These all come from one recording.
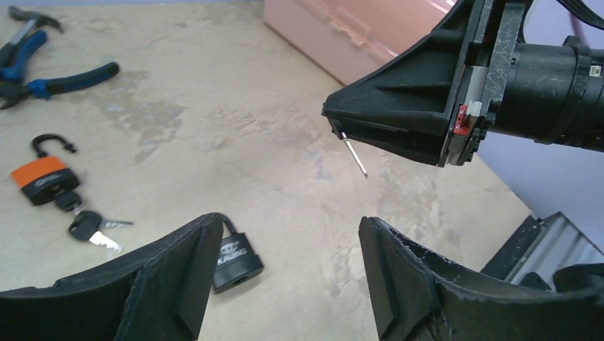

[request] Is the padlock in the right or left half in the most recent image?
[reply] left
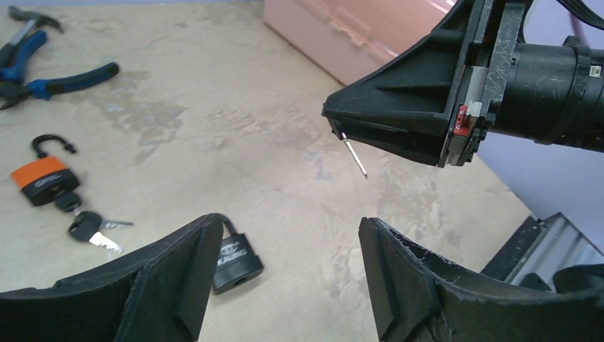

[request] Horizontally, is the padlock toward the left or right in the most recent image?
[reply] left
